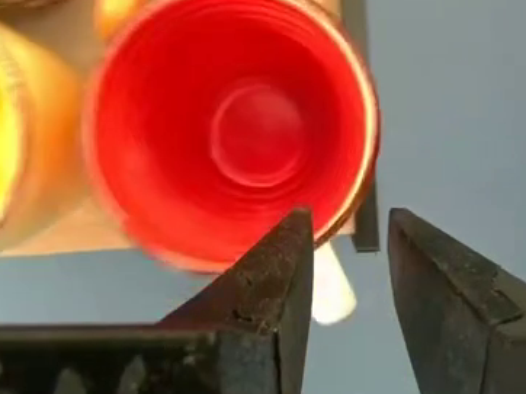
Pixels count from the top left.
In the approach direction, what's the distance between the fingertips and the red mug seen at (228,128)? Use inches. 3.3 inches
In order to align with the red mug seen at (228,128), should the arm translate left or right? left
